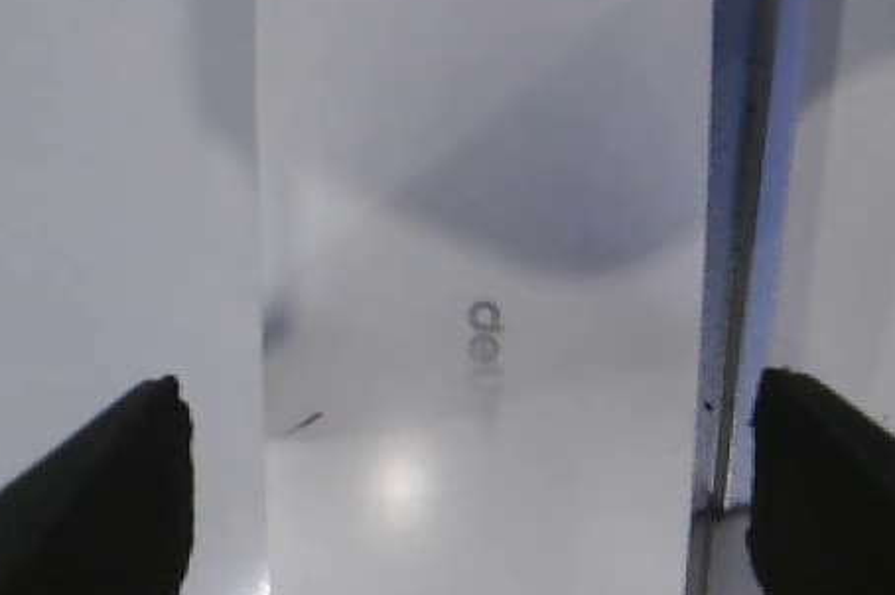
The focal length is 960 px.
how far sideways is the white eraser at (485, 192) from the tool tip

0.3 cm to the right.

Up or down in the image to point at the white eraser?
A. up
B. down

A

